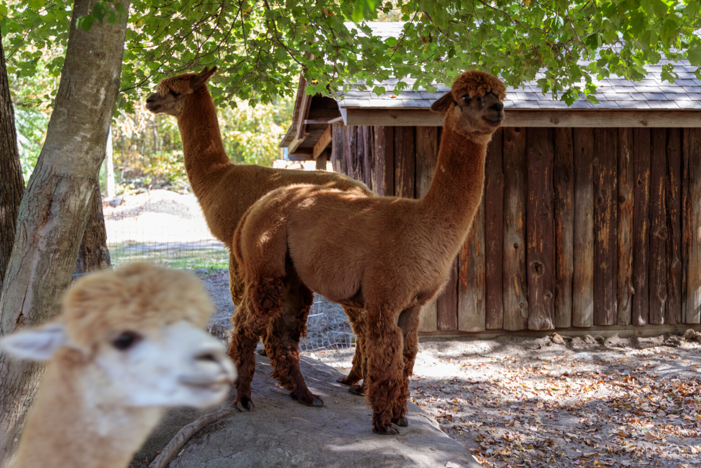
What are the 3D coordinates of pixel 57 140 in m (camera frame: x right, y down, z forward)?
(-1.50, -0.48, 2.85)

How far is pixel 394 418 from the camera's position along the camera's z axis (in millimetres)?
3900

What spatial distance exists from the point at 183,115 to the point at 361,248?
2.62m

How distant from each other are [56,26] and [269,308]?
11.0 feet

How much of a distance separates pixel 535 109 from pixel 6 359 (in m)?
6.16

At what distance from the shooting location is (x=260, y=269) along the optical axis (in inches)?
156

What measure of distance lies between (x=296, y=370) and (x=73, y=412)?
3445 mm

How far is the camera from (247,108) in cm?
2630

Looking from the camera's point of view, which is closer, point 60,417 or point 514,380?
point 60,417

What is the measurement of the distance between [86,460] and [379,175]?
6.57 metres

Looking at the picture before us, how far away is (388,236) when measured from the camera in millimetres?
3674

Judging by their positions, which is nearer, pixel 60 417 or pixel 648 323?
pixel 60 417

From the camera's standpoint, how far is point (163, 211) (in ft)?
68.3

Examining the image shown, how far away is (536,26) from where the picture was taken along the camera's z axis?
178 inches

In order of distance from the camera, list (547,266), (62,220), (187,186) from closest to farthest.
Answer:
(62,220) < (547,266) < (187,186)

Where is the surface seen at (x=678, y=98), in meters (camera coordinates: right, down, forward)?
(4.32, -1.78, 7.38)

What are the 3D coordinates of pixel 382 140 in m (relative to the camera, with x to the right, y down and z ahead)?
(0.42, -1.23, 7.41)

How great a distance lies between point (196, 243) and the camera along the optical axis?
16.3 meters

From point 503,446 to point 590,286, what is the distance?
13.3 feet

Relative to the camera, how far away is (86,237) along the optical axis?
4250 mm

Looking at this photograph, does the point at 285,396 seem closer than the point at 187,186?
Yes

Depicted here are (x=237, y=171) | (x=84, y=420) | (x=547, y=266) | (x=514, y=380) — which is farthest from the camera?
(x=547, y=266)

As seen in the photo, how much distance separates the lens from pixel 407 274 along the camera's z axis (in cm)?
359
